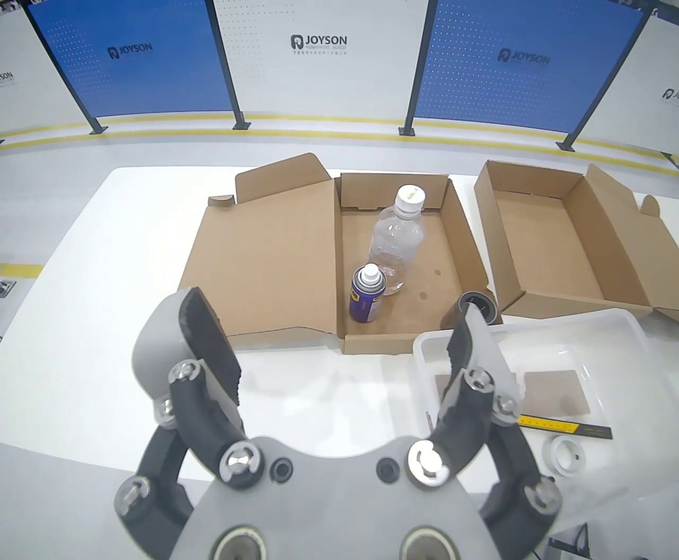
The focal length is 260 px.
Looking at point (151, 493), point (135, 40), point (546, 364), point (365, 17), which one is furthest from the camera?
point (135, 40)

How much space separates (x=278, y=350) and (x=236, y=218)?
0.28 m

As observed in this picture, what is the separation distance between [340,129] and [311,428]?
2467mm

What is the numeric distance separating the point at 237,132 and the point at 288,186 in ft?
7.35

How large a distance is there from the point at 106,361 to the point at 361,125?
250.7 cm

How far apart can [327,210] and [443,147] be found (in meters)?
2.18

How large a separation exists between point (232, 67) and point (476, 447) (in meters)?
2.70

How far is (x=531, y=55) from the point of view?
1650 millimetres

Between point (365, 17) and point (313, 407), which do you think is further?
point (365, 17)

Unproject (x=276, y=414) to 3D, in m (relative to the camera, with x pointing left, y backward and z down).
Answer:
(0.077, -0.332, 0.162)

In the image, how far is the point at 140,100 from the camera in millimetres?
2122

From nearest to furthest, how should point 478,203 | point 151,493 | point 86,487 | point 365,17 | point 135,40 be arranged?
point 151,493, point 86,487, point 478,203, point 365,17, point 135,40

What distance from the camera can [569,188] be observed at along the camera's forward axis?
0.51 m

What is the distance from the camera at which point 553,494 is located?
0.202ft

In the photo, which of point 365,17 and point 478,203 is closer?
point 478,203

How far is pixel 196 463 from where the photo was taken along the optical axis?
30.2 centimetres

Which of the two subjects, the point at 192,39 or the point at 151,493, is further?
the point at 192,39

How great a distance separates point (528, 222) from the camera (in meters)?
0.51

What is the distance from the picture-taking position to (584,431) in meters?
0.31

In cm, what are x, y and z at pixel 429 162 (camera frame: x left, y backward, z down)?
(-75.0, -197.7, -102.2)

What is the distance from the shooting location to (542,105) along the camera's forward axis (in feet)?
6.33

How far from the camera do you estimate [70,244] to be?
18.95 inches

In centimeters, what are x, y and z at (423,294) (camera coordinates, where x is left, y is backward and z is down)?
(-14.6, -42.0, 0.5)
